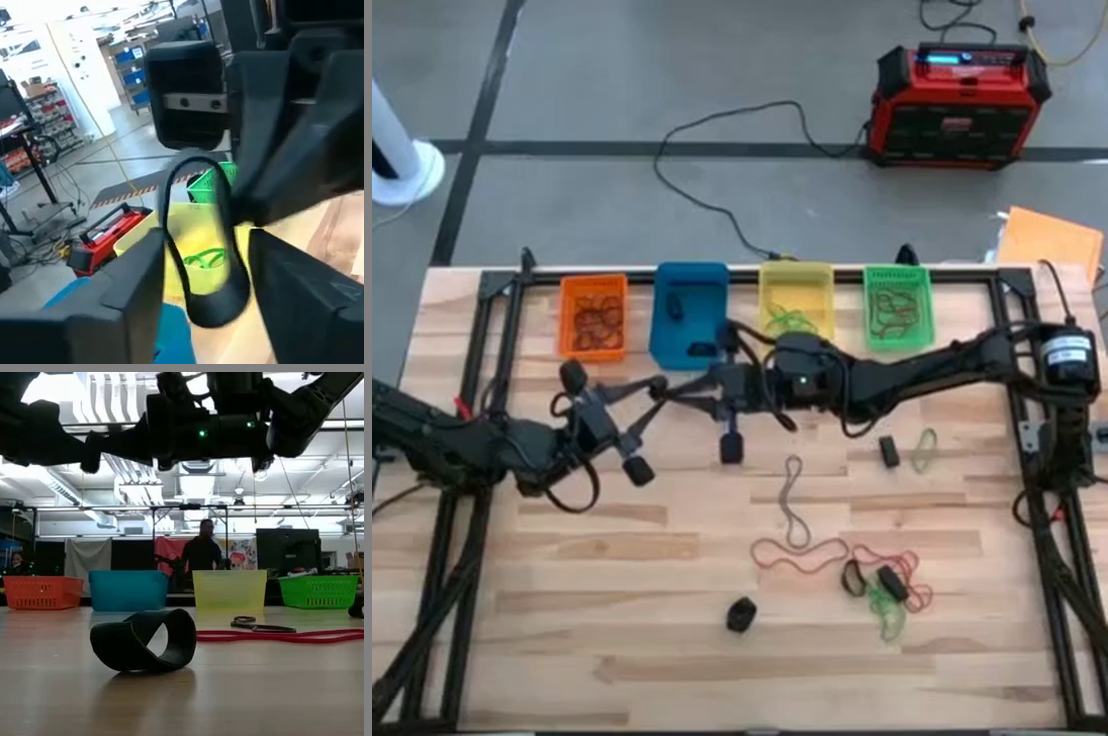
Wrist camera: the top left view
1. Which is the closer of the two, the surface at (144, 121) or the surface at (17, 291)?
the surface at (17, 291)
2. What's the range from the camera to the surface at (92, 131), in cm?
578.3 centimeters
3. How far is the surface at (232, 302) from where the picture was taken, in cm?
10.9 centimeters
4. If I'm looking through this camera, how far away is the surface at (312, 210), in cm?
48.7 centimeters
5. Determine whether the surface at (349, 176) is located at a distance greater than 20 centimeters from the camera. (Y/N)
N
